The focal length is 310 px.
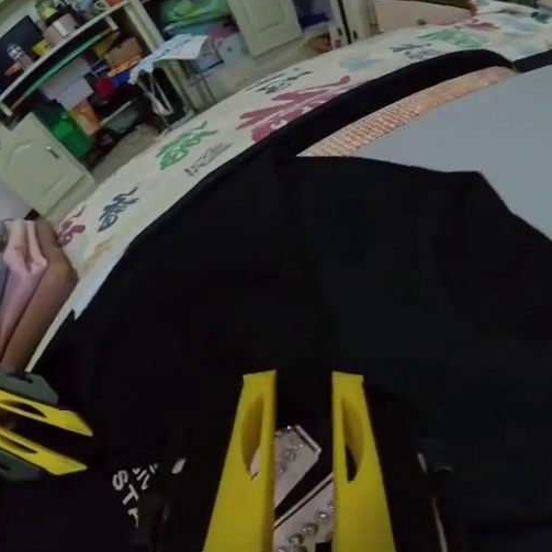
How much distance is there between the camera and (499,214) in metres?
0.199

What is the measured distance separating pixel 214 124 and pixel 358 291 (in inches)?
16.91

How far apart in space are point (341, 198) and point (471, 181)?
0.106m

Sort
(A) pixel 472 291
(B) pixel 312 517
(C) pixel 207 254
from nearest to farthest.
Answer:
(B) pixel 312 517
(A) pixel 472 291
(C) pixel 207 254

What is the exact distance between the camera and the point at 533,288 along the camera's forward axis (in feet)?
0.516

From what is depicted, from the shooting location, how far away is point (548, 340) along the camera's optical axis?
13.5 centimetres

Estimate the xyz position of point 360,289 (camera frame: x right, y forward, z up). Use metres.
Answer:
(0.055, 0.199, -0.007)

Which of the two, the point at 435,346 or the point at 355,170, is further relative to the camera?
the point at 355,170

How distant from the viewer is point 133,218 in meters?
0.393

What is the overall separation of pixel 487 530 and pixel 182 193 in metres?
0.408

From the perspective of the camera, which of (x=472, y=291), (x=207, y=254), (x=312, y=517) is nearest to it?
(x=312, y=517)

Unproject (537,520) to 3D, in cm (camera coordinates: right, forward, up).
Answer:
(12.4, 7.8, -10.2)

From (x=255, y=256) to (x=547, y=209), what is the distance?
24.5cm

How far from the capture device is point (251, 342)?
20.1 centimetres

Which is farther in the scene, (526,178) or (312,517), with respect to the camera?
(526,178)

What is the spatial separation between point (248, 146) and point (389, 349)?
0.996ft

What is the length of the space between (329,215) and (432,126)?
180 mm

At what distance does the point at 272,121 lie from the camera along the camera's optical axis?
40.3cm

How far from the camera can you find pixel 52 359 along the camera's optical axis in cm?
28.8

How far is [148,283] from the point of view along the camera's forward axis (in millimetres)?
272

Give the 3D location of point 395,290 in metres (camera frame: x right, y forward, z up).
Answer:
(0.075, 0.190, -0.006)

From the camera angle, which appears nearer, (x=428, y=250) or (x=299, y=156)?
(x=428, y=250)

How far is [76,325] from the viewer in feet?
0.966
